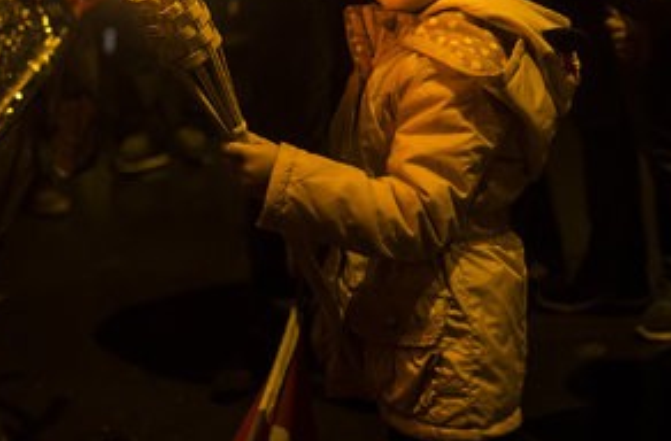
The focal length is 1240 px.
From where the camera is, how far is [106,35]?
7.83 m

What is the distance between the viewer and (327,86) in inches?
162

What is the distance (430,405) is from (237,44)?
500 centimetres

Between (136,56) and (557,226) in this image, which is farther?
(136,56)

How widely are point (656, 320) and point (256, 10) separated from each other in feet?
5.82

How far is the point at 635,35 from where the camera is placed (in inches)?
137

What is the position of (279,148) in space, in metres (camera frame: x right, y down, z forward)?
(-0.10, -0.13, 2.22)

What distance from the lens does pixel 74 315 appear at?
500cm

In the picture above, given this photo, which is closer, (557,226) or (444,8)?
(444,8)

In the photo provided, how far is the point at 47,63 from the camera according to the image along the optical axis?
327 centimetres

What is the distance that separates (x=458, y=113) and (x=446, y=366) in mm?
497

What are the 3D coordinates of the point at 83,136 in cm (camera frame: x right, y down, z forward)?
(-75, -25, 371)

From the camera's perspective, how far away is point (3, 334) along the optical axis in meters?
4.84

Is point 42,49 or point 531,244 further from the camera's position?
point 531,244

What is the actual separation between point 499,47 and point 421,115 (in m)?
0.21

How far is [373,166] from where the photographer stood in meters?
2.46

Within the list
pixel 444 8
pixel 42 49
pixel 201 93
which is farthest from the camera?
pixel 42 49

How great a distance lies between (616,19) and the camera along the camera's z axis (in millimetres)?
3531

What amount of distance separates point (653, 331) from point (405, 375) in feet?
7.14

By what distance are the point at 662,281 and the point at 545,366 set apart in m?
0.60

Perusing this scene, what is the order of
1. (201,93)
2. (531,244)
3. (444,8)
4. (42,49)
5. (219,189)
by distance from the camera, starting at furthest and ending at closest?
1. (219,189)
2. (531,244)
3. (42,49)
4. (444,8)
5. (201,93)

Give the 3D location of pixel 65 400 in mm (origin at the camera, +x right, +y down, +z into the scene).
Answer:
(-900, 598, 4249)

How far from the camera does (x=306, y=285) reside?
2789 millimetres
